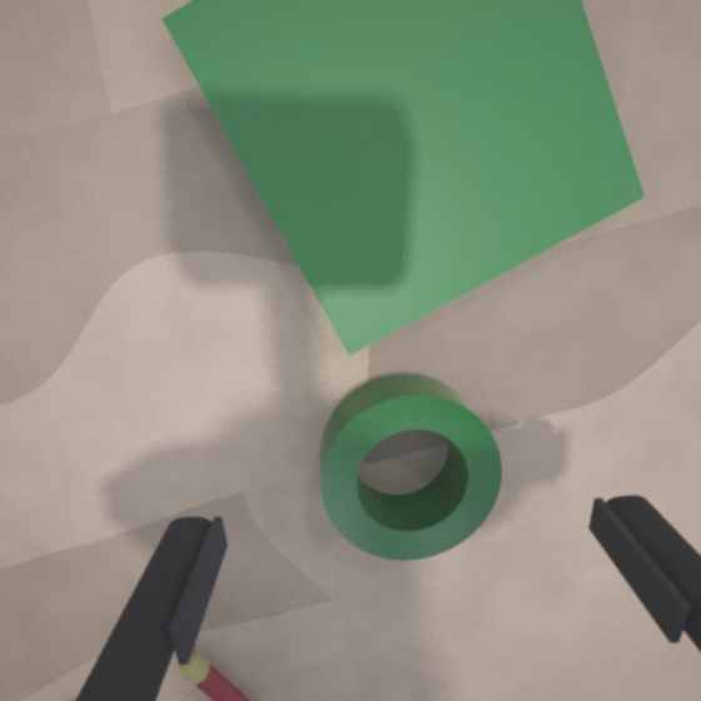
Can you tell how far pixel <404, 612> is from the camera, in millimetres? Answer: about 152 millimetres
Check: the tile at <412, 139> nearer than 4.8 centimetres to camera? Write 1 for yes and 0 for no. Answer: 0
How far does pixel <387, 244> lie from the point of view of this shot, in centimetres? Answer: about 11.4 centimetres
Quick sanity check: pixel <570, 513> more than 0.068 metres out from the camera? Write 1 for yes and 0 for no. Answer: 1
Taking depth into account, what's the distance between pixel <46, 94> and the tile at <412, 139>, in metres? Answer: about 0.093 metres
